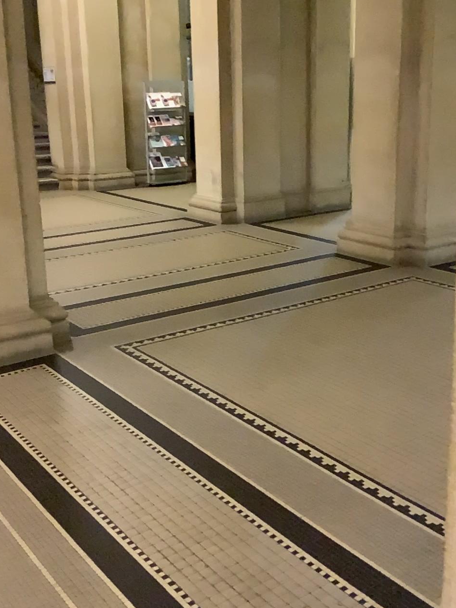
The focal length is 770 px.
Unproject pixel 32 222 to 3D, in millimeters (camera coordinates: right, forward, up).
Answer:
(-1199, 4699, 496)

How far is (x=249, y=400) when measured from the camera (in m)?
3.92

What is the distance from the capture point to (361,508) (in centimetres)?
292

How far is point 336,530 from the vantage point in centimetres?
279

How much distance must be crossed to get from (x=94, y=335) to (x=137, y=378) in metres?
0.76

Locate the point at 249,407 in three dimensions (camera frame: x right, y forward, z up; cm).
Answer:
(11, 384, -51)

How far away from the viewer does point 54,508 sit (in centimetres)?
297

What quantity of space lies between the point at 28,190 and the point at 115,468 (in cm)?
206

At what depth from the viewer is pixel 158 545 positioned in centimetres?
274

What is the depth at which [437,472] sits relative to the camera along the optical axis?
318 centimetres

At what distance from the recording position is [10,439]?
3538 millimetres

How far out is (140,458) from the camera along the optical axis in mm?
3362

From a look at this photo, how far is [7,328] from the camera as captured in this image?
4541 millimetres

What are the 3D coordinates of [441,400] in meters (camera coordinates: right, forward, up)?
(1.07, 3.88, -0.48)
